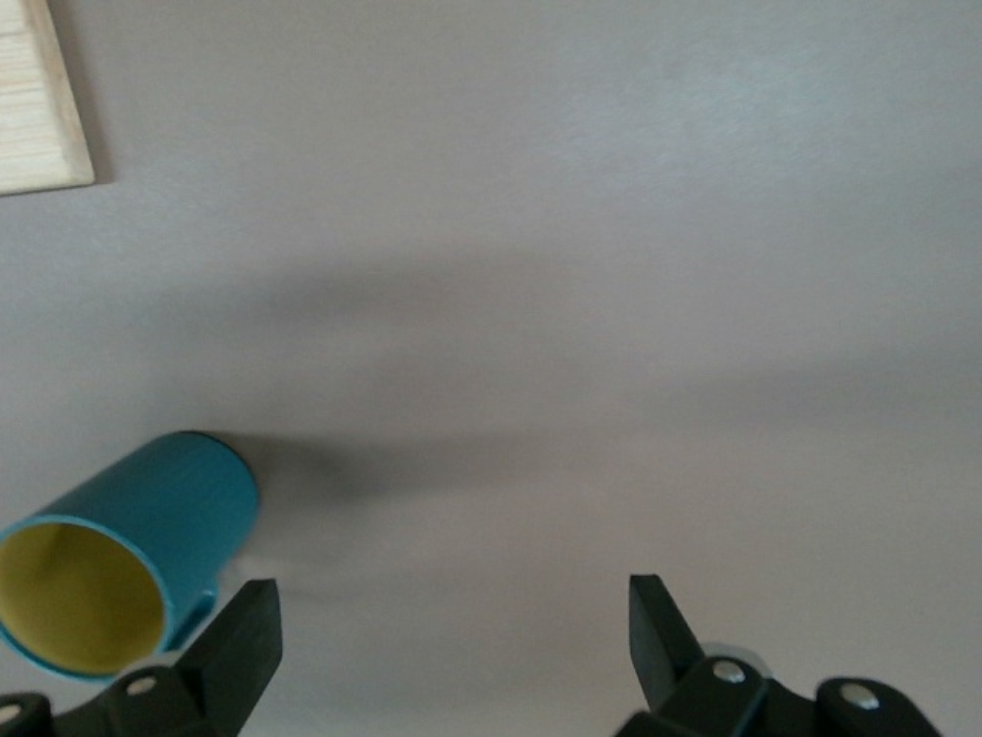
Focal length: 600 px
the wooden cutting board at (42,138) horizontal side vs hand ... left
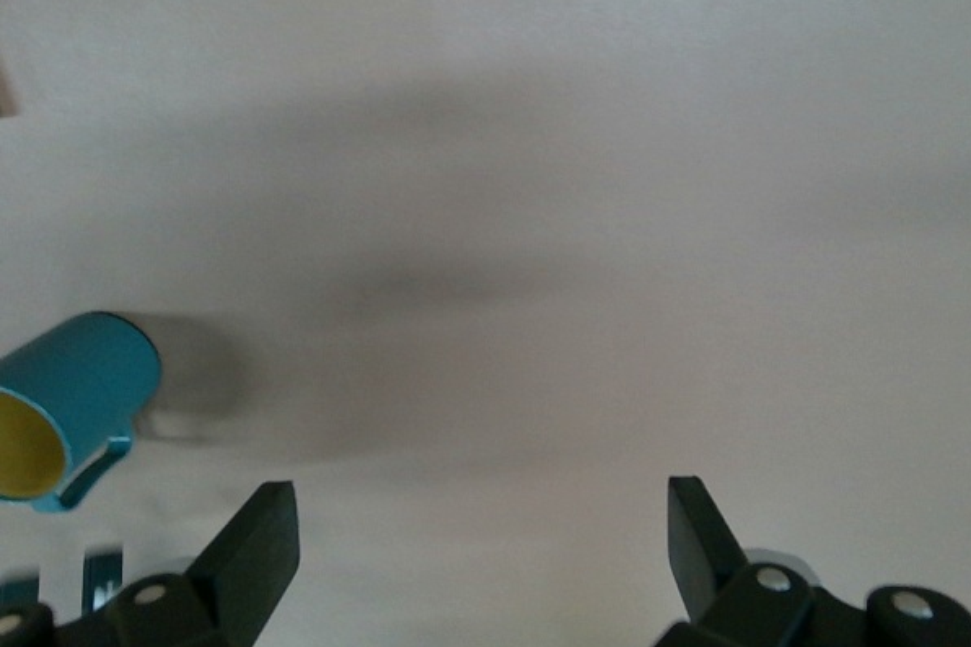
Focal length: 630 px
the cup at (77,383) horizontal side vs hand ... left
